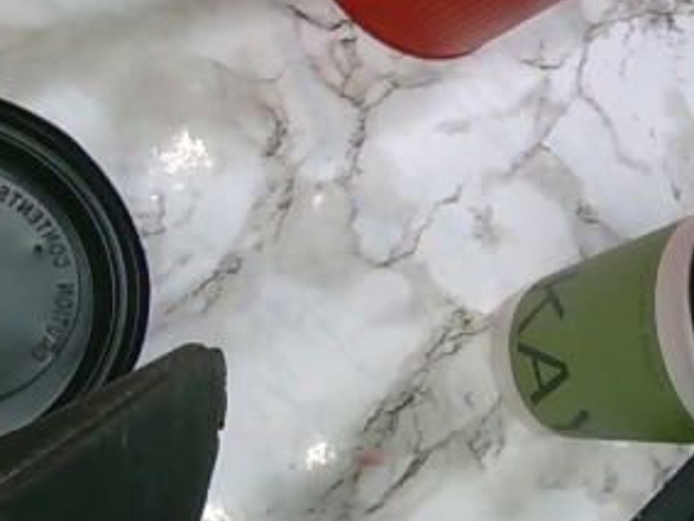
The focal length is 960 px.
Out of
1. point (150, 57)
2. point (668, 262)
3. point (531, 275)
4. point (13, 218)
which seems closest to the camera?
point (13, 218)

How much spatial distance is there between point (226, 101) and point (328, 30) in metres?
0.054

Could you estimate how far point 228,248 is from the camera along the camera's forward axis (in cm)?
32.4

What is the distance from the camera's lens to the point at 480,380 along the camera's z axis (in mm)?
368

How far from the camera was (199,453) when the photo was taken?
0.478ft

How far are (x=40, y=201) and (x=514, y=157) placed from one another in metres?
0.207

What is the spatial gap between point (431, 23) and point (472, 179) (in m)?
0.066

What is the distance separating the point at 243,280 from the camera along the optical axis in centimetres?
32.4

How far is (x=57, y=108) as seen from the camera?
0.995ft

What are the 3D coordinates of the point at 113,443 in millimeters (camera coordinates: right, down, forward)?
(-26, 21, 118)

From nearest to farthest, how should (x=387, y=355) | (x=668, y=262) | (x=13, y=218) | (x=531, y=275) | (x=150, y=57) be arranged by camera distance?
1. (x=13, y=218)
2. (x=668, y=262)
3. (x=150, y=57)
4. (x=387, y=355)
5. (x=531, y=275)

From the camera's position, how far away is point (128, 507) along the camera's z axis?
0.400 feet

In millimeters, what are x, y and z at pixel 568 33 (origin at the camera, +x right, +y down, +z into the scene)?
(103, -106, 435)

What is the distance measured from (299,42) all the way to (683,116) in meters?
0.222

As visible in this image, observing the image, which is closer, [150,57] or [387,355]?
[150,57]

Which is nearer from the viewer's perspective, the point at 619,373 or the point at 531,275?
the point at 619,373

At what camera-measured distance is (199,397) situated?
14.5 cm

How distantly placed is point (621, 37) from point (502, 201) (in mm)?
129

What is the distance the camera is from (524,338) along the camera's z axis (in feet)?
1.160

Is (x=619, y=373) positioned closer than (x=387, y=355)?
Yes

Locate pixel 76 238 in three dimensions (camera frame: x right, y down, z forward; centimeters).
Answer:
(-6.7, -0.6, 26.1)

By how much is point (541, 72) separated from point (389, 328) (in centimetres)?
14.8

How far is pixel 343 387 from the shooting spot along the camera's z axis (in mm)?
336
